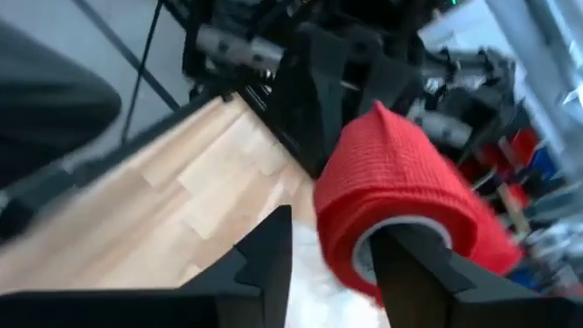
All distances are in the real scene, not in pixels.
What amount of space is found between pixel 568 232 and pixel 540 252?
28.6 centimetres

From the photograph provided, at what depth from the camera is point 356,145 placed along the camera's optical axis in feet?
0.35

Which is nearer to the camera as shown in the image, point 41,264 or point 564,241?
point 41,264

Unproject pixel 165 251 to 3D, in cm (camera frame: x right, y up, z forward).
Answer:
(-14.4, -10.0, 37.9)

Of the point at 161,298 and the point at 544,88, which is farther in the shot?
the point at 544,88

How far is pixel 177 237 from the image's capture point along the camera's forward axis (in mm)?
400

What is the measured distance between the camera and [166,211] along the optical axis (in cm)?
40.5

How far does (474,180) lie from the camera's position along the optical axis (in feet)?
12.71

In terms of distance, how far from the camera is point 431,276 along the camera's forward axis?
0.210 feet

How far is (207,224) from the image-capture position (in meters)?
0.44

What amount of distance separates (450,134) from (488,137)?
0.02 metres

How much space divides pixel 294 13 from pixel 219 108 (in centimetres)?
42.6

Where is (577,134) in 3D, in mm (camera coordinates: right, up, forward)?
(3204, 330, 3534)

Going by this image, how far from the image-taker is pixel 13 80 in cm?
52.1

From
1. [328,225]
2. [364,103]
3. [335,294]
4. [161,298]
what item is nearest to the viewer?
[161,298]

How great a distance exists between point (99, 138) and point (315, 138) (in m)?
0.68

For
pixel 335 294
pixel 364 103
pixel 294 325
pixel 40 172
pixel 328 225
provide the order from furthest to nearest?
pixel 40 172 → pixel 335 294 → pixel 294 325 → pixel 364 103 → pixel 328 225

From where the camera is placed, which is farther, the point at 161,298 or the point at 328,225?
the point at 328,225

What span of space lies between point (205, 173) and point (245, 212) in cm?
8.7

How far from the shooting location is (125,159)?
39.6cm

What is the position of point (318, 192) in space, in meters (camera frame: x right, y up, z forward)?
(0.009, -0.009, 0.105)

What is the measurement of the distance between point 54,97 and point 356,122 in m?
0.63

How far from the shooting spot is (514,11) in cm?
352.0
